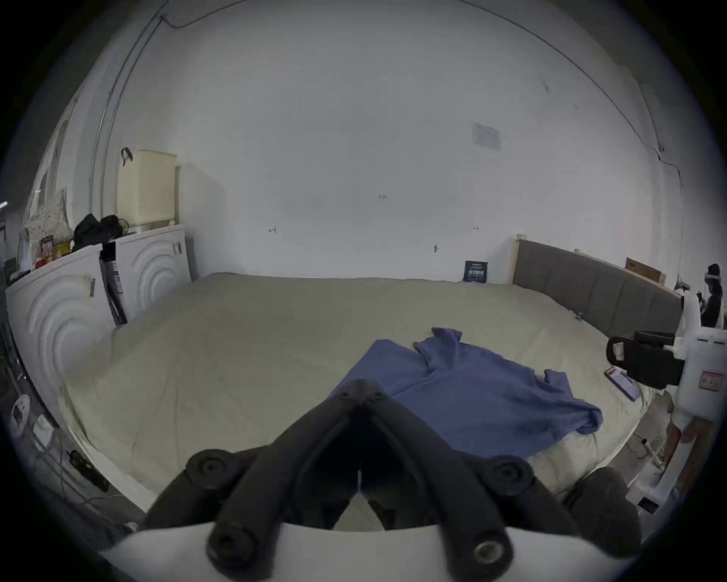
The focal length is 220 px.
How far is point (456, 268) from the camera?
4.199ft

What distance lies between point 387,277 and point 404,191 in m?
0.513

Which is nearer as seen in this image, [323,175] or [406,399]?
[406,399]

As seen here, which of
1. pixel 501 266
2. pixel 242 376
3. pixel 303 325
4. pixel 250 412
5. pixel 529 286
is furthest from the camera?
pixel 501 266

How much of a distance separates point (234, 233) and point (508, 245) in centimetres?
179.6

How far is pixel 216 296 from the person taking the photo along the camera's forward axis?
0.810 meters

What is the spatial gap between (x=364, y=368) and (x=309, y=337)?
7.89 inches

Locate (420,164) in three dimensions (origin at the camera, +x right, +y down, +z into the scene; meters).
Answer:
(0.327, -0.731, 1.069)

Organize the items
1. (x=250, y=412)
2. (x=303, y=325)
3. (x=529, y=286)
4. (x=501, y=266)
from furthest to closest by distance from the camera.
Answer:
(x=501, y=266), (x=529, y=286), (x=303, y=325), (x=250, y=412)

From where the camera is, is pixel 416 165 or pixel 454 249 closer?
pixel 416 165

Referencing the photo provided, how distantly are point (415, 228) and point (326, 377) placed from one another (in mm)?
1012

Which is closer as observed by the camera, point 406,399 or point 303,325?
point 406,399

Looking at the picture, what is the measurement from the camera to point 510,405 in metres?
0.332

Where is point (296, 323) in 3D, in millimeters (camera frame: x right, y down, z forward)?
(-210, 99, 643)

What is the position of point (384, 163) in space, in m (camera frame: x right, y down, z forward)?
(0.113, -0.722, 1.063)

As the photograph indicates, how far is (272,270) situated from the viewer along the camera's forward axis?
123.8 cm

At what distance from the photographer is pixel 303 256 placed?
1.220 m

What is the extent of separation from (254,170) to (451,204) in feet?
3.900

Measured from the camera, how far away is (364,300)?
866 mm

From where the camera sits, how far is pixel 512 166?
1.053 m

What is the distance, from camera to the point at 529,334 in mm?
599

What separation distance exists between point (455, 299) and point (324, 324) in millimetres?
593

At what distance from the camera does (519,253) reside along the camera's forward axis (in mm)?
1151
